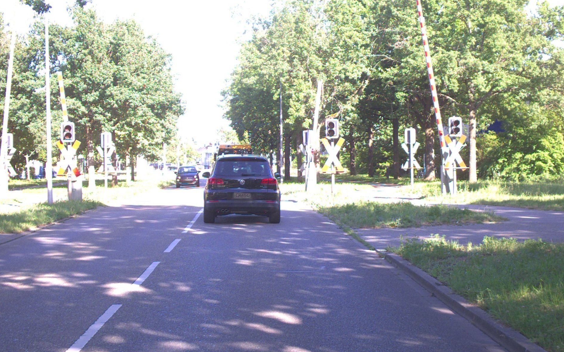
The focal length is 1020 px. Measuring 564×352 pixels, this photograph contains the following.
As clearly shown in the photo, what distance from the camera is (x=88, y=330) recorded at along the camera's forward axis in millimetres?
9148

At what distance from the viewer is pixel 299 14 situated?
52901 mm

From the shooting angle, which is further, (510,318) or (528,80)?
(528,80)

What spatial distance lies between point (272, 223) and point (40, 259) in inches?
336

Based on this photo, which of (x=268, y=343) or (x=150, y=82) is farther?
(x=150, y=82)

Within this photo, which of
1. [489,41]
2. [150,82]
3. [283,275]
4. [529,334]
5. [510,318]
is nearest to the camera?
[529,334]

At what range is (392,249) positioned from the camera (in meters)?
17.0

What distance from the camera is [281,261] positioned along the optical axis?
15.4m

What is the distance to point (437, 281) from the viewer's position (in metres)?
12.3

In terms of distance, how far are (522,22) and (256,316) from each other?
45.9 m

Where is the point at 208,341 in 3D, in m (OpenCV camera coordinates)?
(-0.62, 1.39, 8.62)

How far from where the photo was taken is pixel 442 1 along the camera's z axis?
194 feet

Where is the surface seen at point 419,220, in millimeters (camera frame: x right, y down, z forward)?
(3145, 999, 23201)

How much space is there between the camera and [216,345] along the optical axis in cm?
846

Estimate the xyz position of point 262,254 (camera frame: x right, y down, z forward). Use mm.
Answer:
(-322, 1269, 16573)

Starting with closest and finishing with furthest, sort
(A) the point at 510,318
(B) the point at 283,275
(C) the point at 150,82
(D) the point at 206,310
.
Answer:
(A) the point at 510,318, (D) the point at 206,310, (B) the point at 283,275, (C) the point at 150,82

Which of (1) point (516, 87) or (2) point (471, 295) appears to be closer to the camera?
(2) point (471, 295)

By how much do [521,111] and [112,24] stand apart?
75.4ft

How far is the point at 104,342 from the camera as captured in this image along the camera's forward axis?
853 cm

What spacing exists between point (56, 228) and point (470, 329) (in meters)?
16.3

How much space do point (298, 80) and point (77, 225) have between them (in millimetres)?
34867

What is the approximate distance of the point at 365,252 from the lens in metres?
17.1

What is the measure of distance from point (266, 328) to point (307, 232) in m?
12.1
